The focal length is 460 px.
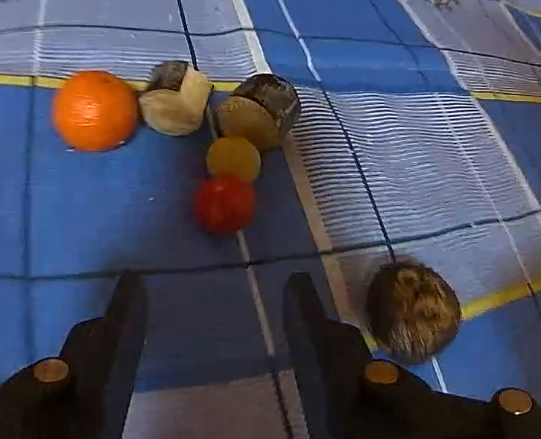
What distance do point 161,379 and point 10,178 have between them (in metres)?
0.110

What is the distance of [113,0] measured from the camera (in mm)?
261

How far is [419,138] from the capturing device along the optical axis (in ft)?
0.921

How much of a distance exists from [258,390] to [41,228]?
0.112 meters

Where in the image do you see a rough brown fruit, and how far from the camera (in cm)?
[413,312], 18.8 cm

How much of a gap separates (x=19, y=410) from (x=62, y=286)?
0.375ft

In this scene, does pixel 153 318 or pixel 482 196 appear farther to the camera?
pixel 482 196

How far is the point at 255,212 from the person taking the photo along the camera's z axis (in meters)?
0.218

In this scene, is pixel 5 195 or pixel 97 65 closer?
pixel 5 195

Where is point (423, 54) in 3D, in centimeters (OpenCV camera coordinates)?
(12.4, -12.6, 33.2)

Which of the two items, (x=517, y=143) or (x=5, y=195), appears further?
(x=517, y=143)

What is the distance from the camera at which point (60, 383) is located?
0.071 meters

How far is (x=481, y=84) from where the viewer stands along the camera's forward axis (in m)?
0.340

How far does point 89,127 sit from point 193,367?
11.0 cm

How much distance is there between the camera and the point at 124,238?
189 millimetres

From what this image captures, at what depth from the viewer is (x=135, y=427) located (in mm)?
151

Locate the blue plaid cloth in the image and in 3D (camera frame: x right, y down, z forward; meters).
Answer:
(478,166), at (0.141, -0.032, 0.284)

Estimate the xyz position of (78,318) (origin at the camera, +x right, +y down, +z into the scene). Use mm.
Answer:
(-73, 40, 165)

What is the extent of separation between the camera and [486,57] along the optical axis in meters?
0.367
